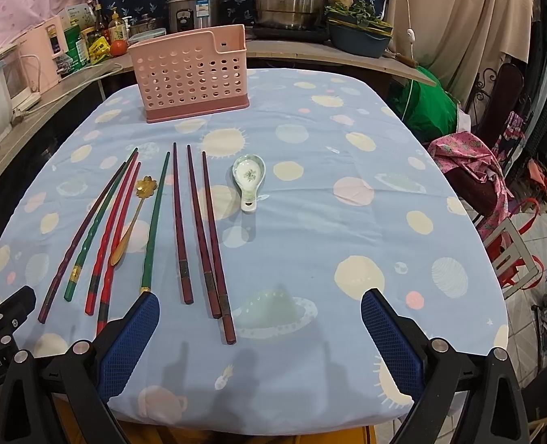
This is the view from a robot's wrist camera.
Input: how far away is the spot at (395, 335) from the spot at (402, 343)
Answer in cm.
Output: Around 0.6 centimeters.
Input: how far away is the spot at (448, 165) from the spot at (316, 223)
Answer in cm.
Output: Around 91.1 centimeters.
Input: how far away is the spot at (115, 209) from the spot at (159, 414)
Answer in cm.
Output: Around 22.0 centimeters.
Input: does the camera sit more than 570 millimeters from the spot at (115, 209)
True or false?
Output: False.
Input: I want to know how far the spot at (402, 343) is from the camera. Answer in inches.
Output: Around 2.9 inches.
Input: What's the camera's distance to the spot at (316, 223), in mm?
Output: Around 246 millimeters.
